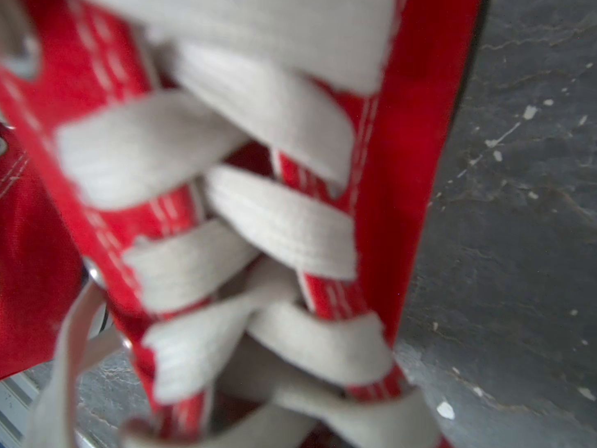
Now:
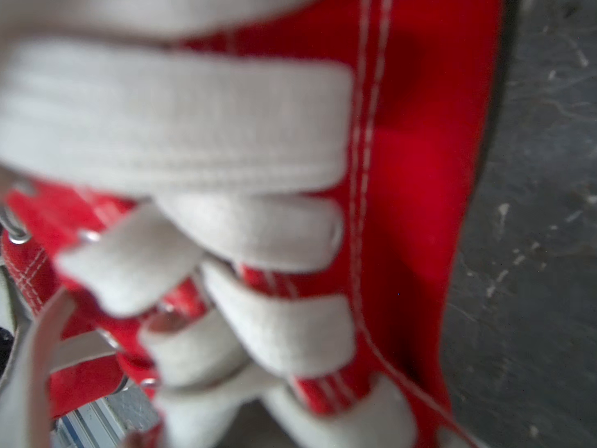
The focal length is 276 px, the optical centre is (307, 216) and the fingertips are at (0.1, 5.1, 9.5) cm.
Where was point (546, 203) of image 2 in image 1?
[447, 165]
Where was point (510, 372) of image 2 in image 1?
[422, 286]
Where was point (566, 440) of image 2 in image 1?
[454, 328]
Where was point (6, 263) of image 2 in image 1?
out of view
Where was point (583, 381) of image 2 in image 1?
[464, 285]
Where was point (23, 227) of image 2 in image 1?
out of view
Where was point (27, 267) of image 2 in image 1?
out of view
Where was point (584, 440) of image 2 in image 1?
[464, 324]
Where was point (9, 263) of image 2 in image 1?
out of view
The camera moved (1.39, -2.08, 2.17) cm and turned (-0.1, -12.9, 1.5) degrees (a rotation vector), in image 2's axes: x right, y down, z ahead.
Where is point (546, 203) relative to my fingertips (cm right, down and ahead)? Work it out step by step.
In image 1: (447, 165)
Lens distortion: small
With the camera's turn undone = (447, 165) rotated by (0.1, 12.9, -1.5) degrees = (535, 151)
Shift in y = 151 - 203 = -52 px
Pixels from centre = 151 - 216 = -65 px
Depth = (focal length × move down - pixels from centre × move ahead) / shift = (276 × (-2.08) - (-65) × 2.17) / (-52) = (-574.08 - (-141.05)) / (-52) = -433.03 / (-52) = 8.3 cm
Right of the camera = (x - centre x) × depth / focal length = (546 - 307) × 8.3 / 276 = 7.2 cm
Down from the camera = (y - centre y) × depth / focal length = (203 - 216) × 8.3 / 276 = -0.4 cm
Offset = (right, down, depth) - fingertips = (7.2, -0.4, 8.3) - (0.1, 5.1, 9.5) = (7.1, -5.5, -1.2) cm
Between the fingers? no
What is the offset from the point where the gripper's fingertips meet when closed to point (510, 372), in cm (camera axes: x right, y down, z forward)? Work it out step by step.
In image 1: (422, 286)
Lens distortion: small
With the camera's turn undone = (422, 286) rotated by (0.1, 12.9, -1.5) degrees = (506, 291)
Shift in y = 291 - 372 = -81 px
Pixels from centre = 291 - 216 = 75 px
Depth = (focal length × move down - pixels from centre × move ahead) / shift = (276 × (-2.08) - 75 × 2.17) / (-81) = (-574.08 - 162.75) / (-81) = -736.83 / (-81) = 9.1 cm
Right of the camera ≈ 6.7 cm
Down from the camera ≈ 4.8 cm
Offset = (right, down, depth) - fingertips = (6.7, 4.8, 9.1) - (0.1, 5.1, 9.5) = (6.6, -0.3, -0.4) cm
Between the fingers? no
